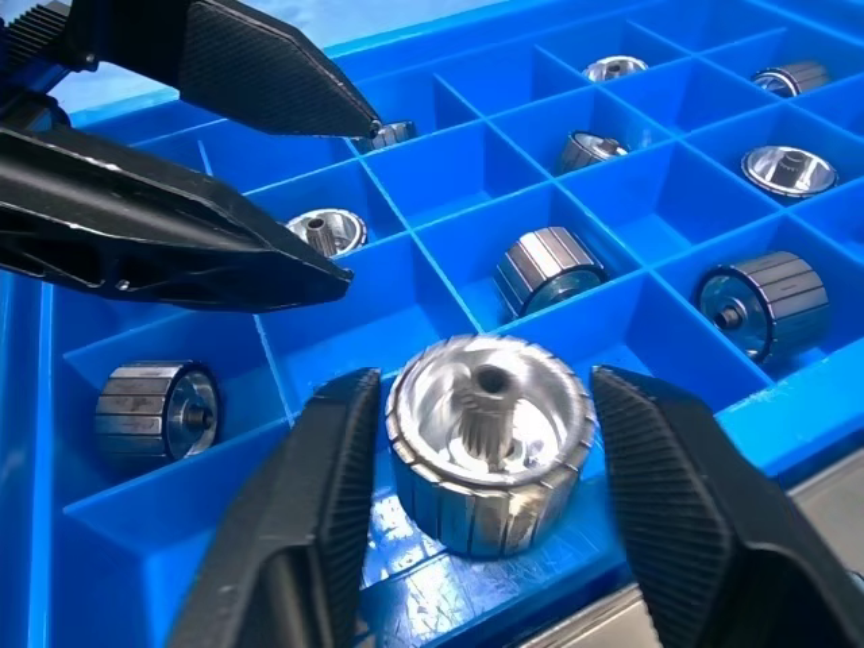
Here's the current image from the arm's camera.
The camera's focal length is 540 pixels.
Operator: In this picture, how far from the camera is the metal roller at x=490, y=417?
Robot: 9.3 centimetres
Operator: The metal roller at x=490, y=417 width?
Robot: 3.4 centimetres
